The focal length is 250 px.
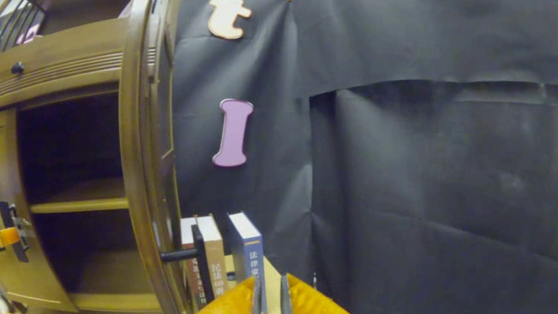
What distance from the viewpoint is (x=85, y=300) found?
1.252ft

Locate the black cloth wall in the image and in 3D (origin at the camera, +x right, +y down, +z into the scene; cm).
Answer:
(466,192), at (43.0, 7.5, 43.9)

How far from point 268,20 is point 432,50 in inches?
34.40

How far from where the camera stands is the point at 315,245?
1.129 meters

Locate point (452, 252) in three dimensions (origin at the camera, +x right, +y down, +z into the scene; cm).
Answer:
(43.7, 25.1, 46.0)

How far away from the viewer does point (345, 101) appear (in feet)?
2.553

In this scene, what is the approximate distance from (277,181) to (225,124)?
15.01 inches

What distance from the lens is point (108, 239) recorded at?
0.661 m

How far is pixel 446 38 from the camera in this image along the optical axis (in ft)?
1.345

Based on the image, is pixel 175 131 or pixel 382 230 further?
pixel 175 131

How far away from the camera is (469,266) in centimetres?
40.7

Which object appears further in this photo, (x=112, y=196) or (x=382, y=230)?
(x=382, y=230)

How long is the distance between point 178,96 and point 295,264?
108.0 cm

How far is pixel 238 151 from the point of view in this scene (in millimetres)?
1065

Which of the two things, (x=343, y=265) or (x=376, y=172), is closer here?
(x=376, y=172)

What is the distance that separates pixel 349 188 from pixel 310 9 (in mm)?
892

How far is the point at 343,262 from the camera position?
2.970 ft

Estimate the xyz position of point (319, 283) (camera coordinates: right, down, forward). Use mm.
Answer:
(217, 723, 1091)
